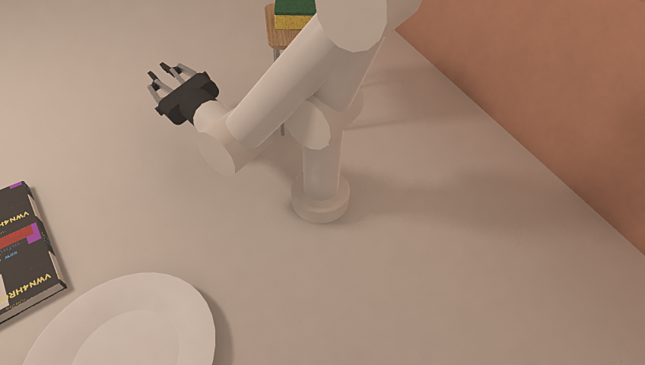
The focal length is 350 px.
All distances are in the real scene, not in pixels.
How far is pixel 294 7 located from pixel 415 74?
40.0 cm

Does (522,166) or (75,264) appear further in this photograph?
(522,166)

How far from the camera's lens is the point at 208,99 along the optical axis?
1.655ft

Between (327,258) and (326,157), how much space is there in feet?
0.486

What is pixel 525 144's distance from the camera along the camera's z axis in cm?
67.6

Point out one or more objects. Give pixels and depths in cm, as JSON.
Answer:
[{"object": "sponge", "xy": [293, 14], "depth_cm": 54.6}]

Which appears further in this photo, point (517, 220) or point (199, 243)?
point (517, 220)

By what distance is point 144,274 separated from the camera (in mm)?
458

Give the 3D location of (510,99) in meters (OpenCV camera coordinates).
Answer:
(0.368, -0.162, 0.684)

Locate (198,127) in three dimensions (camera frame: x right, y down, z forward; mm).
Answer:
(-175, -78, 495)

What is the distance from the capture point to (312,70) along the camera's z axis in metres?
0.350

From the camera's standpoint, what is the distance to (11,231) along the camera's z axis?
49.7 centimetres

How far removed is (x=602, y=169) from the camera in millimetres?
551

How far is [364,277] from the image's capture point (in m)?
0.485

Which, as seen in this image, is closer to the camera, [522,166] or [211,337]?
[211,337]

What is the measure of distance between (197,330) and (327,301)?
163mm

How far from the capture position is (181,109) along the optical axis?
524 millimetres

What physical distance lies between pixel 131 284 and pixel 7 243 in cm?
19.7
